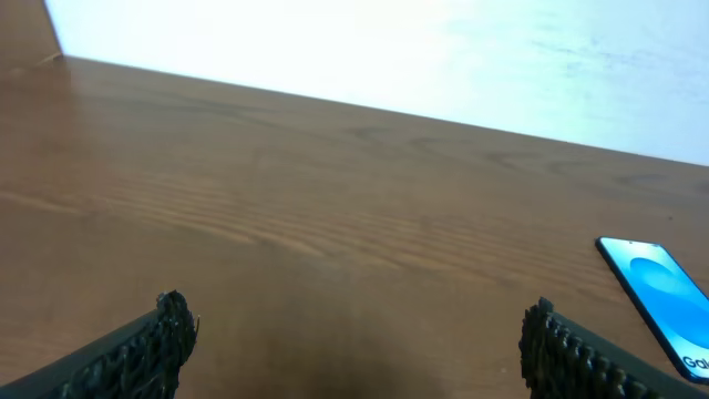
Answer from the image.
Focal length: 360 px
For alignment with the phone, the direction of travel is right.
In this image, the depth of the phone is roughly 0.333 m.
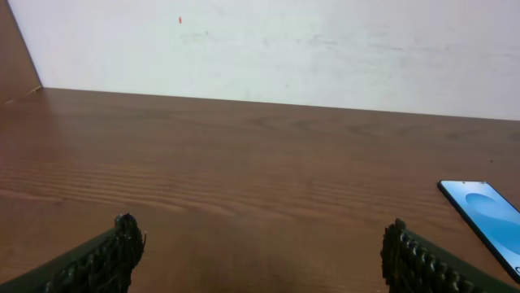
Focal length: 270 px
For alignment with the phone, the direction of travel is right.
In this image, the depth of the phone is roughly 0.333 m.
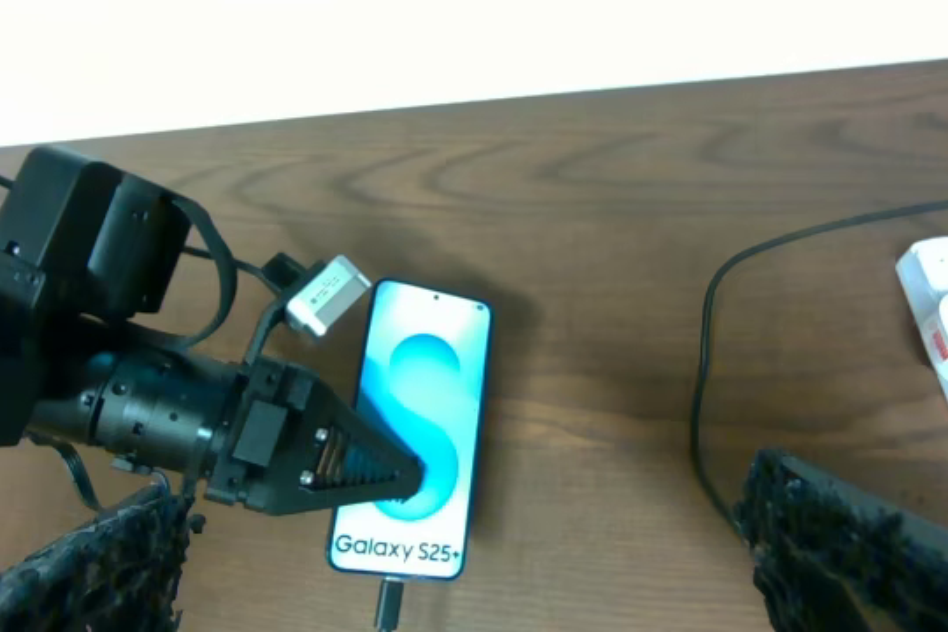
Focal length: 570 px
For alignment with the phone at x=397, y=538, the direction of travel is left.
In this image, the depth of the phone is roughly 0.301 m.
